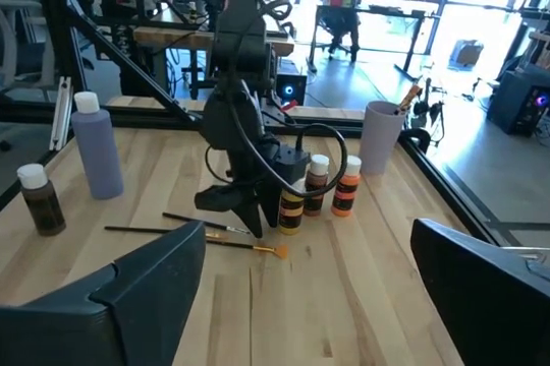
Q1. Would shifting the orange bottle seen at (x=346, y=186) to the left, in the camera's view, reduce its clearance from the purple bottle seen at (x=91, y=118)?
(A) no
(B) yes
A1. (B) yes

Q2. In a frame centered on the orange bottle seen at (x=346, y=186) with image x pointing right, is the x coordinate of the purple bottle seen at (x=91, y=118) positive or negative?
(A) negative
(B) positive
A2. (A) negative

